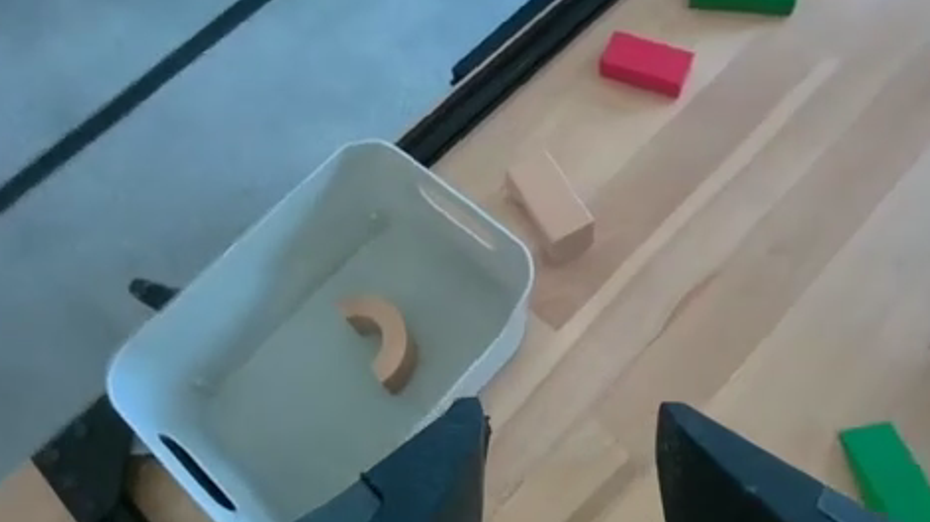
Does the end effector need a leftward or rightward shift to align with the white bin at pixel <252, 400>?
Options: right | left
left
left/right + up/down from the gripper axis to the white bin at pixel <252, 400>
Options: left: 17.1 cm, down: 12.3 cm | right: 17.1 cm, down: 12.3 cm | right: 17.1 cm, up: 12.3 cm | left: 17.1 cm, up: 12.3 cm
left: 17.1 cm, down: 12.3 cm
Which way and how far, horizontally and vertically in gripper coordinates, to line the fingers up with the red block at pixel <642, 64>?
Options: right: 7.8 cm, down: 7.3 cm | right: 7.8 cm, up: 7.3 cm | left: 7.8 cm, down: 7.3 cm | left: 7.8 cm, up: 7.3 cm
right: 7.8 cm, up: 7.3 cm
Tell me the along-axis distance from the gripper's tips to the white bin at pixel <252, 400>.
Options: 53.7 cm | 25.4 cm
25.4 cm
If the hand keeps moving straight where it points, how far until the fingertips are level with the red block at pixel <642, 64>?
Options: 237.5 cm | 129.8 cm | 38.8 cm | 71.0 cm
38.8 cm
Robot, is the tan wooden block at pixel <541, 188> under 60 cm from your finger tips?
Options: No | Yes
Yes
